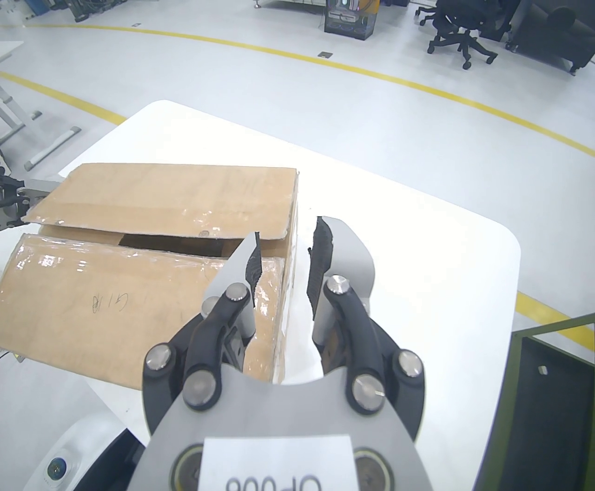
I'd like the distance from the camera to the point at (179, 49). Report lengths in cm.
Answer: Close to 218.0 cm.
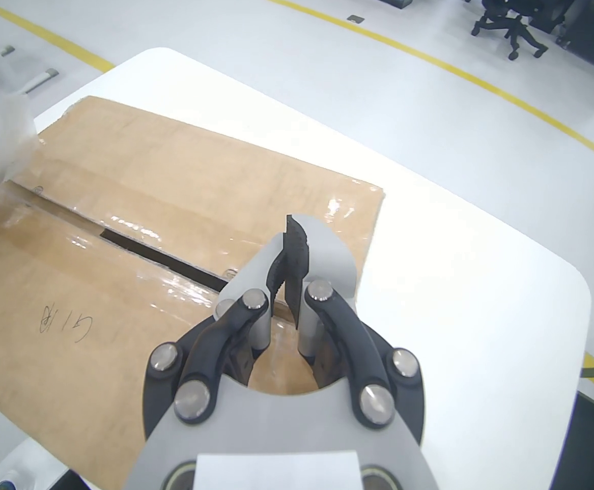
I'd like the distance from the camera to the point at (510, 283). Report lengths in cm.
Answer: Close to 34.9 cm.
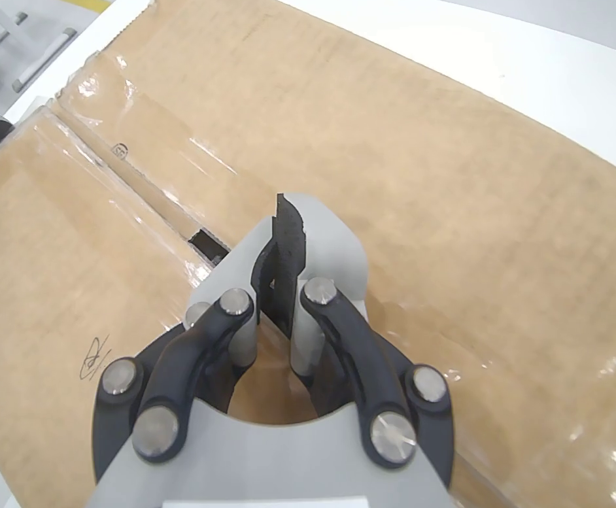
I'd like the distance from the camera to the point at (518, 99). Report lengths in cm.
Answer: Close to 30.6 cm.
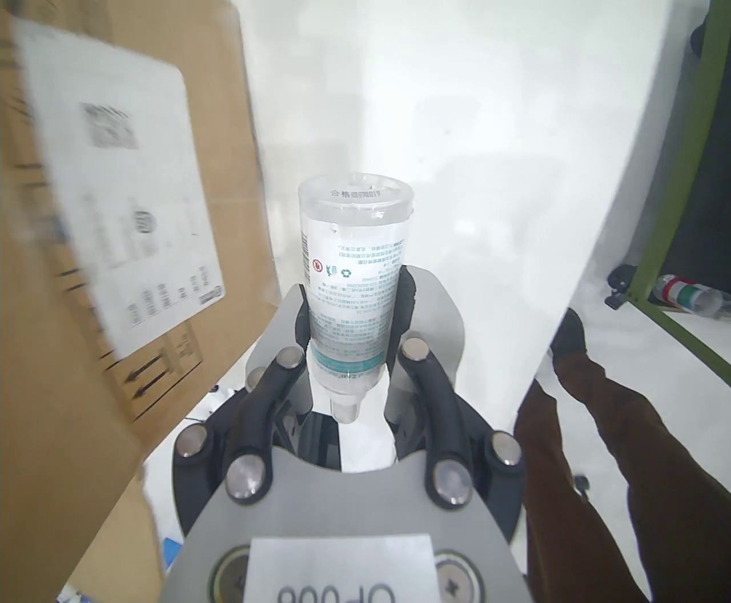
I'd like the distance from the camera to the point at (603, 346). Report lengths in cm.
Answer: Close to 82.3 cm.
